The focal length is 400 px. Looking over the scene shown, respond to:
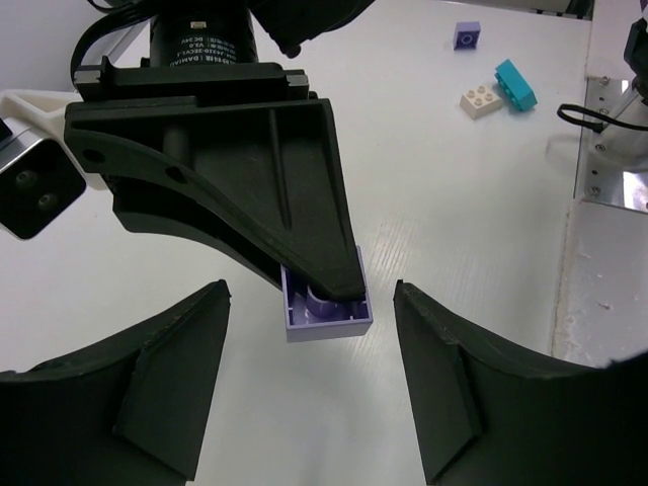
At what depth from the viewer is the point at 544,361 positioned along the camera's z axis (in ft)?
0.243

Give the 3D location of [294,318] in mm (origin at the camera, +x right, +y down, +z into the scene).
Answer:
(-13, 29, 151)

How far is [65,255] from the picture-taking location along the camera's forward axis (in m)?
0.479

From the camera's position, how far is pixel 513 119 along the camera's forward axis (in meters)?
0.511

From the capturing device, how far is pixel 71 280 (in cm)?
46.2

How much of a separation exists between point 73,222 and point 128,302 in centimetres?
14.9

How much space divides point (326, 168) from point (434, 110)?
0.421 m

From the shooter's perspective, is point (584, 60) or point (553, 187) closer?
point (553, 187)

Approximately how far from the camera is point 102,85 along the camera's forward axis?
0.146 metres

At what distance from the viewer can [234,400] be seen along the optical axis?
38.5cm

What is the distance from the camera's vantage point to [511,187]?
46.5 centimetres

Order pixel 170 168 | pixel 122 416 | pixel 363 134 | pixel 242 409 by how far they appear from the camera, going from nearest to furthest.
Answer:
1. pixel 122 416
2. pixel 170 168
3. pixel 242 409
4. pixel 363 134

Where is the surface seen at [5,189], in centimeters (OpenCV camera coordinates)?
(-13.4, -2.2, 16.4)

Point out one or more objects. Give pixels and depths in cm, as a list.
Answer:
- cream lego (479, 97): 51.0 cm
- cyan lego (515, 85): 49.9 cm
- small purple lego (467, 35): 56.1 cm

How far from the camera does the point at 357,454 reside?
35.4 centimetres

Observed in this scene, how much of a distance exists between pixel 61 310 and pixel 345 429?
0.343 meters

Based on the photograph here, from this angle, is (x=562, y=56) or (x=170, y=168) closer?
(x=170, y=168)

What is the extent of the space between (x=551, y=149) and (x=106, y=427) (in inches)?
21.36
